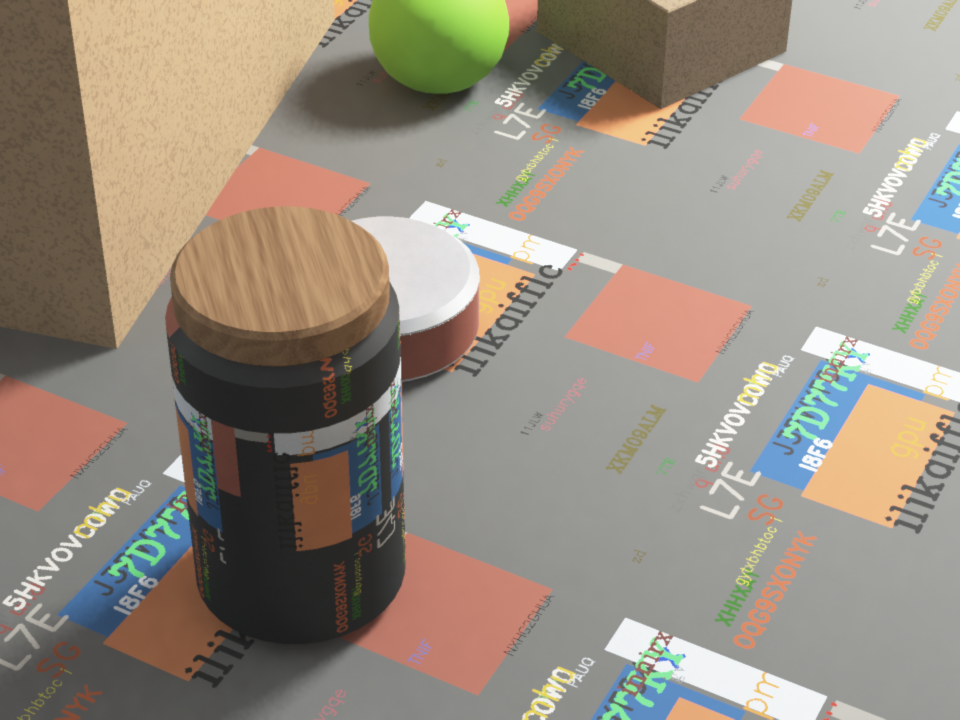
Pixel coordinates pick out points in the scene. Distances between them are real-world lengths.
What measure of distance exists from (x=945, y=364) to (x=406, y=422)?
24.2 centimetres

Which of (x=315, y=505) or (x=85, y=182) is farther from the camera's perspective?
(x=85, y=182)

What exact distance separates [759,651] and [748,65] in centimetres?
41.8

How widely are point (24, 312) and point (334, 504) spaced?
0.823 ft

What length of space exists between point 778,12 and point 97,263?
16.12 inches

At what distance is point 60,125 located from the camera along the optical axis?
2.740ft

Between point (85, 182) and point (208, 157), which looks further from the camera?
point (208, 157)

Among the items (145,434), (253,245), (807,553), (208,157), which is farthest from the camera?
(208,157)

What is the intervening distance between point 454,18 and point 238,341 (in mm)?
391

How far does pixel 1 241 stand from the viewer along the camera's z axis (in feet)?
2.906

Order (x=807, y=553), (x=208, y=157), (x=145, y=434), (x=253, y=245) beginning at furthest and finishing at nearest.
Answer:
(x=208, y=157)
(x=145, y=434)
(x=807, y=553)
(x=253, y=245)

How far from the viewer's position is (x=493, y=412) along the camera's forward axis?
876 mm

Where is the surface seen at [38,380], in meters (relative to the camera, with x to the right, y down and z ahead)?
(-0.194, 0.009, 0.891)

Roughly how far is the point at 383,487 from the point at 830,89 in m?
0.446

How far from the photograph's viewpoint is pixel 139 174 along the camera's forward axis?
0.896 metres

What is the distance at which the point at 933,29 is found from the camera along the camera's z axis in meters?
1.125

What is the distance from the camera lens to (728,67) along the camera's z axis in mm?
1078

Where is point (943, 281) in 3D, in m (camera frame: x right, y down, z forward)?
(0.217, -0.037, 0.949)

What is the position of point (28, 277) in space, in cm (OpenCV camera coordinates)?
(-19.9, -3.6, 89.5)

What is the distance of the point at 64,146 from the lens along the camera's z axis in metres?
0.842

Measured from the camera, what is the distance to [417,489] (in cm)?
83.9

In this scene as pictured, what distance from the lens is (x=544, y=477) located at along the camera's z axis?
2.773ft
